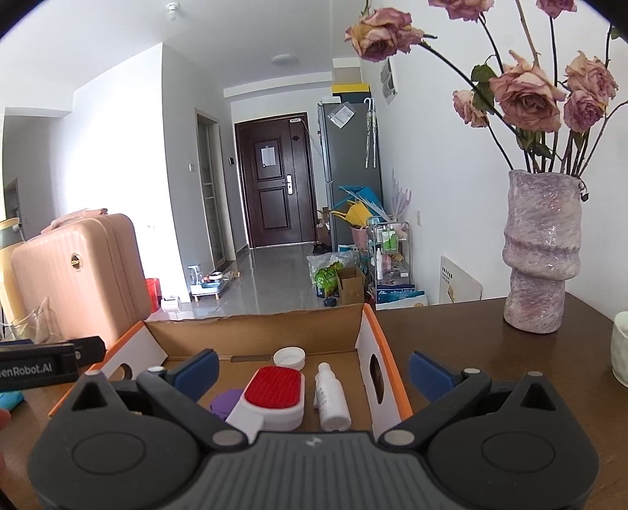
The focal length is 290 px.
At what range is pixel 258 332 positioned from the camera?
38.4 cm

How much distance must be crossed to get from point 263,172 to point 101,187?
2.620 m

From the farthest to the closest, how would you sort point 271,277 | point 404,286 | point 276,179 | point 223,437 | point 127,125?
point 276,179
point 271,277
point 127,125
point 404,286
point 223,437

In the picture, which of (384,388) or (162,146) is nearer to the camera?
(384,388)

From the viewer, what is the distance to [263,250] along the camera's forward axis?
14.989 ft

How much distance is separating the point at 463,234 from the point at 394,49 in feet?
3.385

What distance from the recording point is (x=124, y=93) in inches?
78.93

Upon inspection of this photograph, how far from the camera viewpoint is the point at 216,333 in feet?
1.264

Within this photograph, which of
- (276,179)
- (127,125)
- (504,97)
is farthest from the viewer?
(276,179)

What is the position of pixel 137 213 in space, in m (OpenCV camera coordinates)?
(-1.752, -0.690, 2.432)

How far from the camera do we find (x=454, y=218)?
3.812 feet

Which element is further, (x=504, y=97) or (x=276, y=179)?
(x=276, y=179)

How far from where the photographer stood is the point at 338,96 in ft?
8.373

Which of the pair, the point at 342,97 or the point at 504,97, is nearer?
the point at 504,97

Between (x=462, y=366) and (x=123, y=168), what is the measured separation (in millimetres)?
3116

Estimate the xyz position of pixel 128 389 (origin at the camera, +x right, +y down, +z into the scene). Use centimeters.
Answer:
(-5.8, 3.3, 7.3)

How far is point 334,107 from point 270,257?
7.434ft

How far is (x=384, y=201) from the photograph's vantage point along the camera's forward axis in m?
2.715

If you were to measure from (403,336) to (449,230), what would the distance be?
1.008m

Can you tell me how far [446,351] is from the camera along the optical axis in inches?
14.31

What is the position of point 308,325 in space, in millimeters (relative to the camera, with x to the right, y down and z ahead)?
(-9, 54, 380)

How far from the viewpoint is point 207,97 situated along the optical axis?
122.78 inches

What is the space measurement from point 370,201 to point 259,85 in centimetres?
292.5
